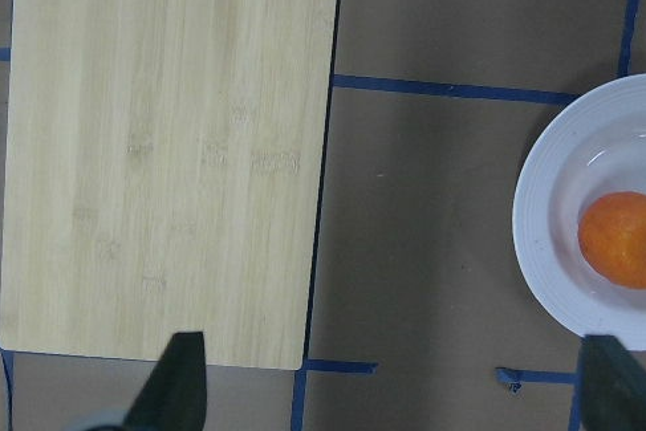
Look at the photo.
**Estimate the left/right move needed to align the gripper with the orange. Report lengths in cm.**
20.1 centimetres to the right.

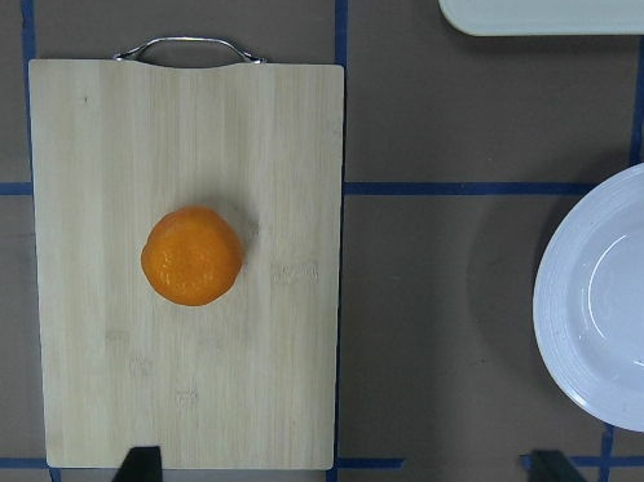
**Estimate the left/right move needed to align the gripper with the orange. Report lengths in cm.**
8.4 centimetres to the left.

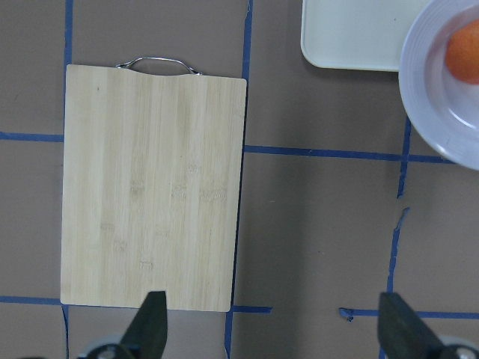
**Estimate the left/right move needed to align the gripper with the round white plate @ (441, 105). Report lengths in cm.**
24.4 centimetres to the right.

